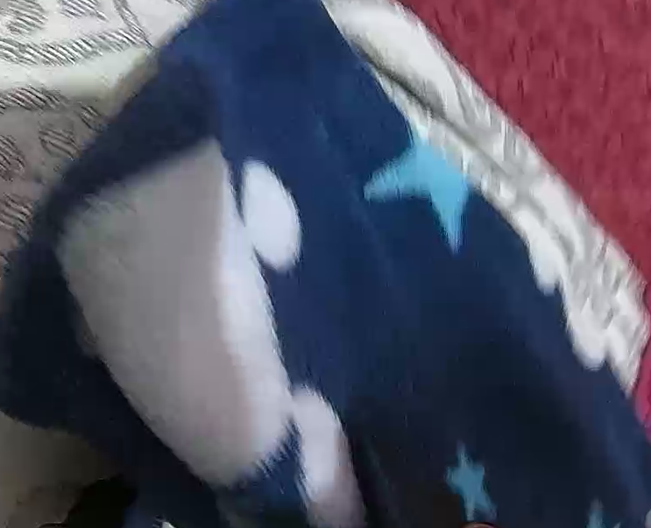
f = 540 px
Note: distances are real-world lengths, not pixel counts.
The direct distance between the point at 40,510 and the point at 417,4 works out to 0.270 m.
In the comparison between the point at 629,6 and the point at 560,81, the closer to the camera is the point at 629,6.
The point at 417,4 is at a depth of 0.257 m.
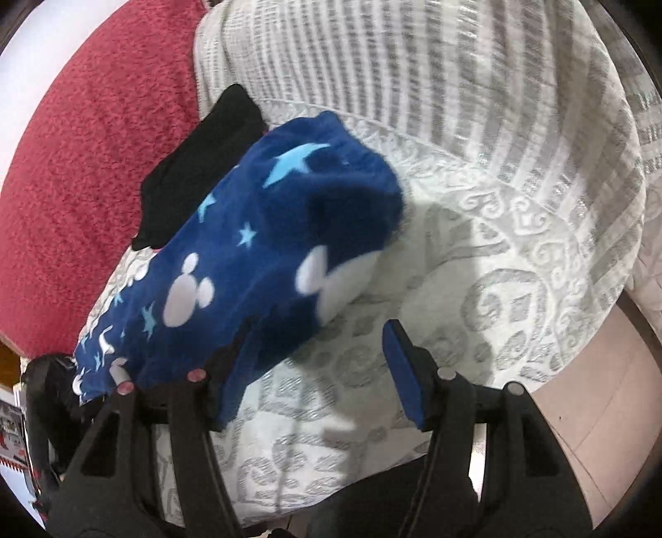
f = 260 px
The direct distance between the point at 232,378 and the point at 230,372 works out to 0.002 m.
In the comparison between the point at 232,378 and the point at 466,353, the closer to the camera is the point at 232,378.
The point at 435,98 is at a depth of 0.146 m.
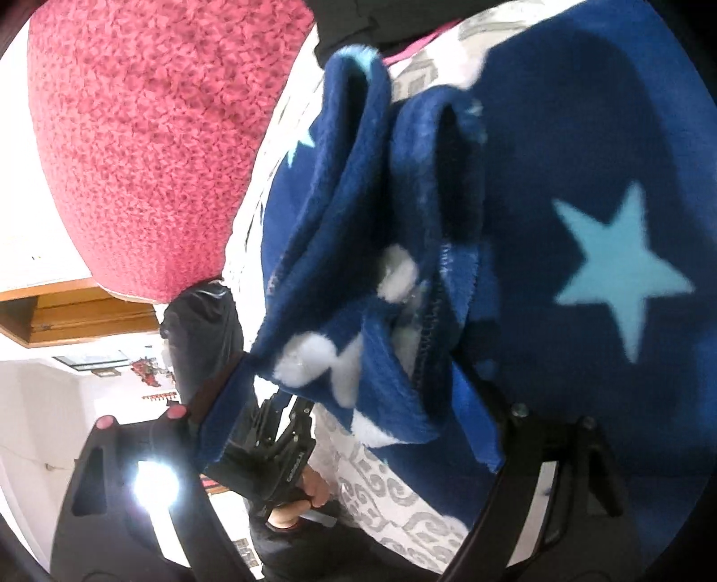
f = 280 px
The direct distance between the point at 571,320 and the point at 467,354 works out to 0.049 m.
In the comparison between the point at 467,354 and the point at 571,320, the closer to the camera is the point at 571,320.
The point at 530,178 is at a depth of 0.084 m.
